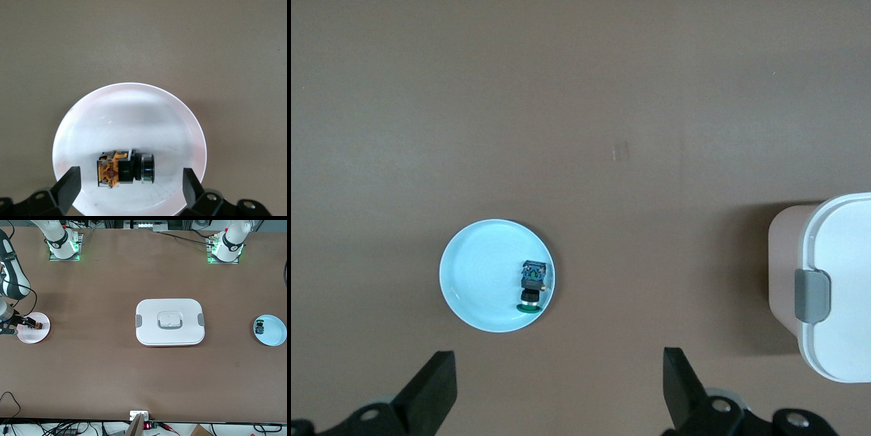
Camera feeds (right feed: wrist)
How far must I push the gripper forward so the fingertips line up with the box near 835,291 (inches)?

Close to 10 in.

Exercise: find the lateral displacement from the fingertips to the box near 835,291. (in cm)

That's 31 cm to the right.

